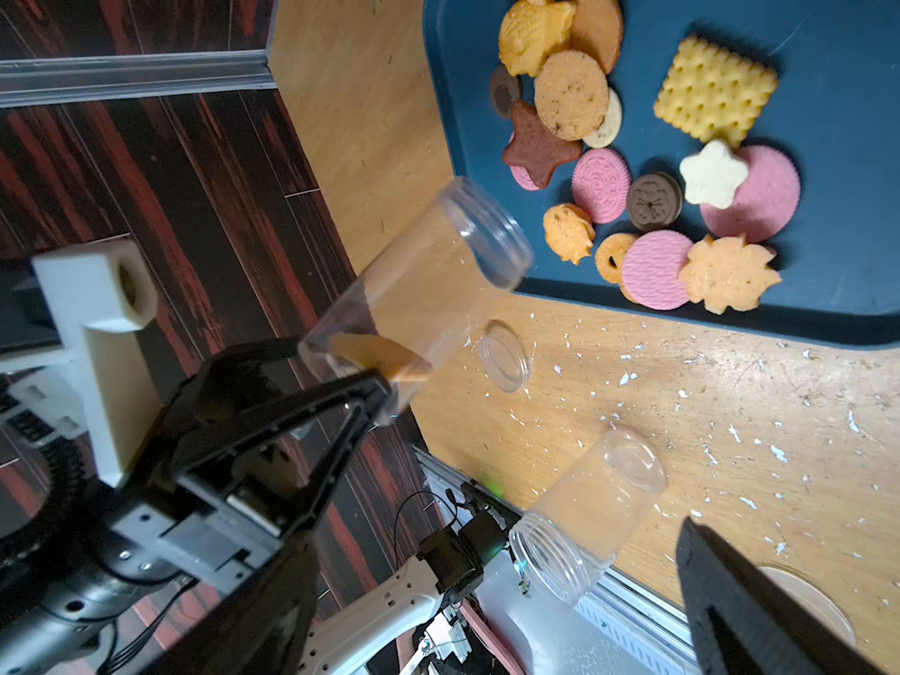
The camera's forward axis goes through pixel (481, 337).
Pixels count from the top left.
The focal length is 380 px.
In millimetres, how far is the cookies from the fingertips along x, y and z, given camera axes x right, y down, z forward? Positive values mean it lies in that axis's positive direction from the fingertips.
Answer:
(86, -126, 118)
